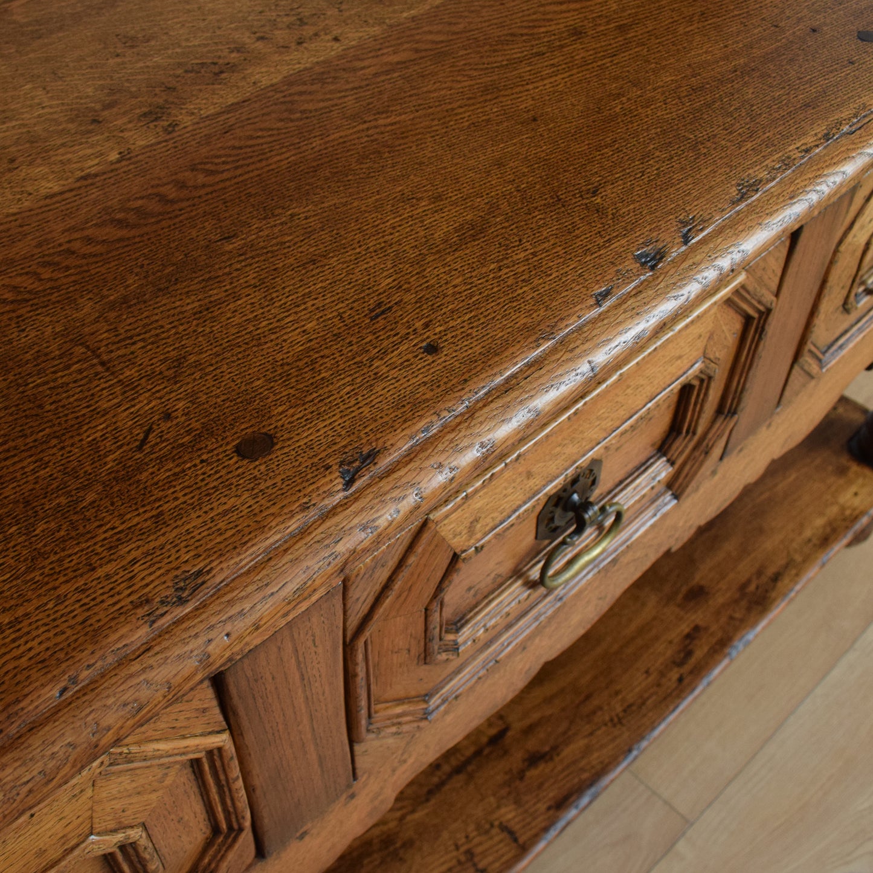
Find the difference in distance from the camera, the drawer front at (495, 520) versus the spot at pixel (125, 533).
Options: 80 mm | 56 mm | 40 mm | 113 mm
113 mm
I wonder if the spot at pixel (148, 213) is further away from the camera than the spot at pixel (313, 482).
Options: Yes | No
Yes
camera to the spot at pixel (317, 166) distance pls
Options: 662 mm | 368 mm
662 mm
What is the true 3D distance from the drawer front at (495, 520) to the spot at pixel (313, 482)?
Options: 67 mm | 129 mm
129 mm
